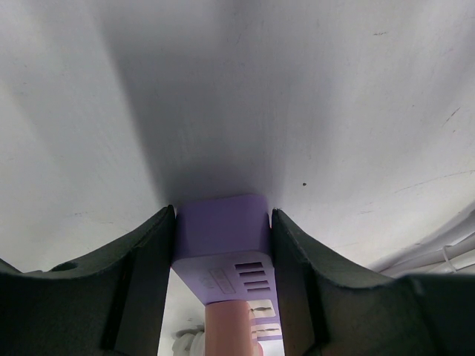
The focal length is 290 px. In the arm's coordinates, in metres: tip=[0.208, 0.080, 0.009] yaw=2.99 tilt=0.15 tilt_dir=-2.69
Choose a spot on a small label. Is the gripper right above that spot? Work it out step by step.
Small label: at (218, 274)
Spot straight below the gripper: (224, 214)
Error right in the image ≈ -0.006 m
Error up in the image ≈ -0.014 m
Image right, in the arm's axes = (cos(yaw), sin(yaw)) = (cos(2.99), sin(2.99)) = (-0.989, 0.151)
Image up, in the arm's axes = (-sin(yaw), cos(yaw)) = (-0.151, -0.989)
Move = error right · image right + error up · image up = -0.006 · (-0.989, 0.151) + (-0.014) · (-0.151, -0.989) = (0.008, 0.013) m
Goal = tip + move = (0.208, 0.080) + (0.008, 0.013) = (0.216, 0.093) m
Distance to move = √(0.008² + 0.013²) = 0.015 m
Lined up (within 0.02 m)? 0.015 < 0.02, so yes
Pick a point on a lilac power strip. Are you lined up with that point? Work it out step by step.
Lilac power strip: at (221, 259)
Spot straight below the gripper: (224, 214)
Error right in the image ≈ -0.004 m
Error up in the image ≈ 0.001 m
Image right, in the arm's axes = (cos(yaw), sin(yaw)) = (cos(2.99), sin(2.99)) = (-0.989, 0.151)
Image up, in the arm's axes = (-sin(yaw), cos(yaw)) = (-0.151, -0.989)
Move = error right · image right + error up · image up = -0.004 · (-0.989, 0.151) + 0.001 · (-0.151, -0.989) = (0.004, -0.002) m
Goal = tip + move = (0.208, 0.080) + (0.004, -0.002) = (0.212, 0.078) m
Distance to move = √(0.004² + (-0.002)²) = 0.004 m
Lined up (within 0.02 m)? 0.004 < 0.02, so yes
